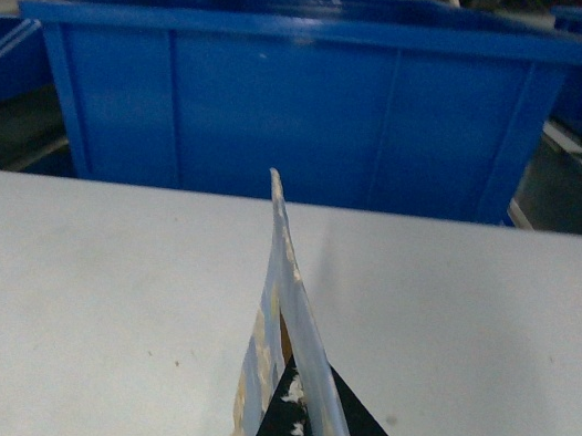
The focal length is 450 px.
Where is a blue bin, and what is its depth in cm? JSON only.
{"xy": [401, 106], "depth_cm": 36.4}
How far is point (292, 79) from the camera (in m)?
0.365
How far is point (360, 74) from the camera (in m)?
0.353
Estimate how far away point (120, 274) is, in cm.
30.7
